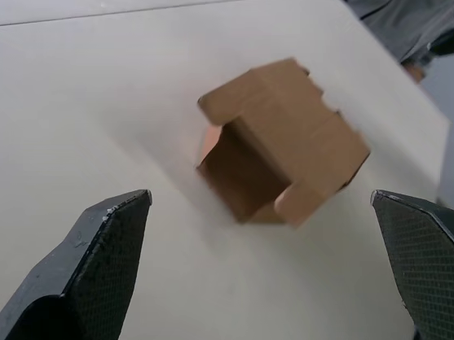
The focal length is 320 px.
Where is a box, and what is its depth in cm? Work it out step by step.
Pixel: (279, 153)
Opposite edges: (221, 86), (321, 204)
Size in pixels = sqrt((321 - 221)^2 + (204 - 86)^2) = 155 px
Actual size: about 9.7 cm
Depth = focal length * actual size / size in pixels = 320 * 9.7 / 155 = 20.0 cm
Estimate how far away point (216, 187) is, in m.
0.223
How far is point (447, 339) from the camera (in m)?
0.065
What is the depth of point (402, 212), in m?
0.084
